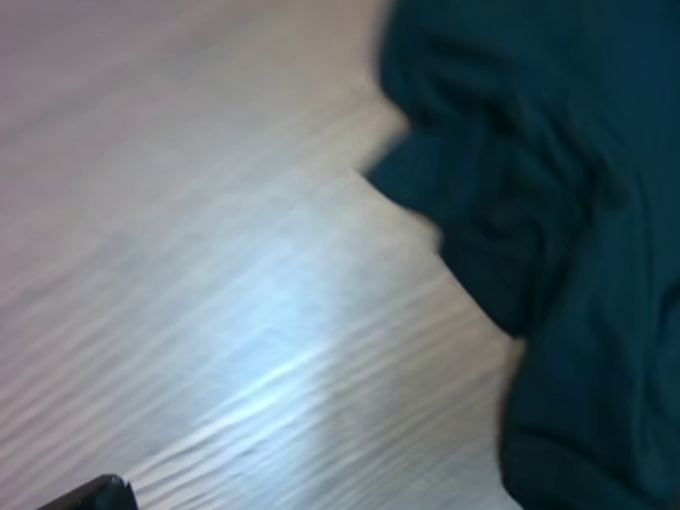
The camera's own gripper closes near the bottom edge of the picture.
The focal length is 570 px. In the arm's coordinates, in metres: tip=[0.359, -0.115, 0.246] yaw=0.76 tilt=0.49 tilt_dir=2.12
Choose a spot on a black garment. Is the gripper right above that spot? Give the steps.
Black garment: pixel (672, 162)
Where the gripper would land: (355, 378)
Offset right in the picture ≈ 0.202 m
Offset up in the picture ≈ 0.139 m
Picture right, in the arm's axes = (cos(yaw), sin(yaw)) = (cos(0.76), sin(0.76)) = (0.725, 0.689)
Picture up, in the arm's axes = (-sin(yaw), cos(yaw)) = (-0.689, 0.725)
Move = offset right × picture right + offset up × picture up = 0.202 × (0.725, 0.689) + 0.139 × (-0.689, 0.725) = (0.051, 0.240) m
New position = tip + move = (0.359, -0.115) + (0.051, 0.240) = (0.410, 0.125) m
Distance to move = √(0.051² + 0.240²) = 0.245 m
Lined up (within 0.02 m)? 0.245 ≥ 0.02, so no
